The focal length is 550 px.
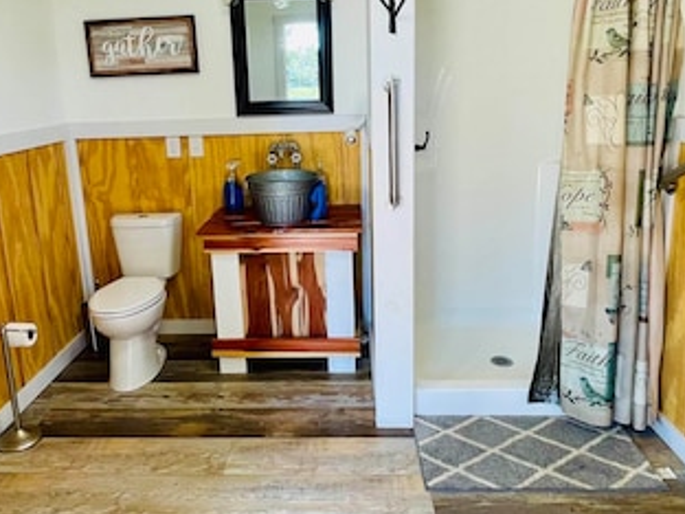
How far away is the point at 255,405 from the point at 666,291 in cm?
166

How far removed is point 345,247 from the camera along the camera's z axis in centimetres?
245

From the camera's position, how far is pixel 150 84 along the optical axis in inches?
106

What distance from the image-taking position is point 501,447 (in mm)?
2144

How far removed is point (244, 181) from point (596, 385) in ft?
5.94

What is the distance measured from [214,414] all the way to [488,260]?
5.21ft

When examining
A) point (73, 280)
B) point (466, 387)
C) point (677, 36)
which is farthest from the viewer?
point (73, 280)

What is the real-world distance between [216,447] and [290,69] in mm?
1752

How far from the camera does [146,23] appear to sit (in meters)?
2.58

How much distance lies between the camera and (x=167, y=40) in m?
2.60

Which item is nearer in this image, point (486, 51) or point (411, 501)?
point (411, 501)

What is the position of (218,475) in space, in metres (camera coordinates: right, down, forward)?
(-0.44, 0.75, 1.99)

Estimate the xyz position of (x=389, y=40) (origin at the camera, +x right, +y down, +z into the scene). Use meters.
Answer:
(0.16, -0.75, 1.83)

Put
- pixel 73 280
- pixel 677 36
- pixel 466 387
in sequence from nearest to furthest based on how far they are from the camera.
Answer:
1. pixel 677 36
2. pixel 466 387
3. pixel 73 280

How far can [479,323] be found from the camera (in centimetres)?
301

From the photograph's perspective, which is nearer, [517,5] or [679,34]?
[679,34]

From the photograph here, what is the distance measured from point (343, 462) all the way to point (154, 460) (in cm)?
70

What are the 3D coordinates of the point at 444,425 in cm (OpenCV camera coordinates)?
(40, 65, 228)

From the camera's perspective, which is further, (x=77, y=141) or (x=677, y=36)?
(x=77, y=141)

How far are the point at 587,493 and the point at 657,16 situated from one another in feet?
5.23

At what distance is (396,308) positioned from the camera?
6.95ft

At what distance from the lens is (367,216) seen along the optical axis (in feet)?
8.95

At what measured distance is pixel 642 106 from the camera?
188 centimetres
